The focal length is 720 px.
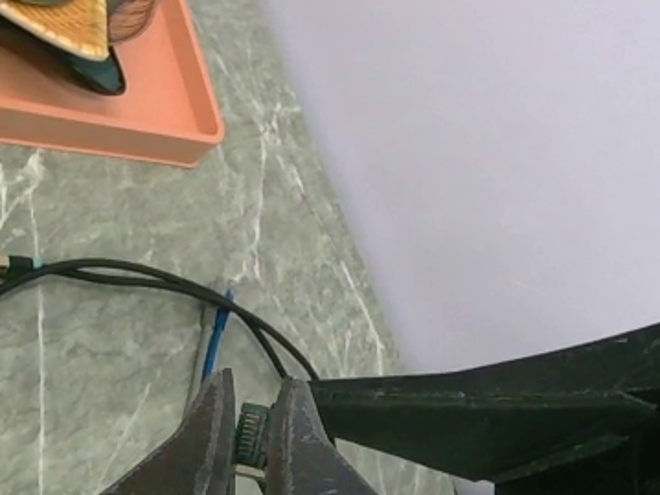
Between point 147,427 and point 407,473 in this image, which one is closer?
point 147,427

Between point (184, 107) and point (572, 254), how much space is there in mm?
397

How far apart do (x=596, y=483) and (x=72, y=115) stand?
414 mm

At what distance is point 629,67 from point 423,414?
0.595m

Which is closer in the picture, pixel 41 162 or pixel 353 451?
pixel 41 162

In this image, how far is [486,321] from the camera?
77.4cm

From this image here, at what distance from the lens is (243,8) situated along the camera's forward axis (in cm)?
78.6

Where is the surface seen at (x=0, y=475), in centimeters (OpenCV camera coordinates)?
(-18.5, 12.8, 38.5)

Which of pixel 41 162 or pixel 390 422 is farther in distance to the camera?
pixel 41 162

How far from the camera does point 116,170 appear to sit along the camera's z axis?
21.54 inches

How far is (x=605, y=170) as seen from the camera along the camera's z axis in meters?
0.696

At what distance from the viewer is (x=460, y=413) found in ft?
0.565

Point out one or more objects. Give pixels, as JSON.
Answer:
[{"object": "plug", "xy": [243, 433]}]

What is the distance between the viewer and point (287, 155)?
0.747 meters

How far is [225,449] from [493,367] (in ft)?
0.311

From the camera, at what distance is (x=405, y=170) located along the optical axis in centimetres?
79.6

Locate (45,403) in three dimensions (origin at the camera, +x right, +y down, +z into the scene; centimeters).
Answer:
(-17.4, 9.5, 42.4)

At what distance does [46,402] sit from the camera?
42.6 cm
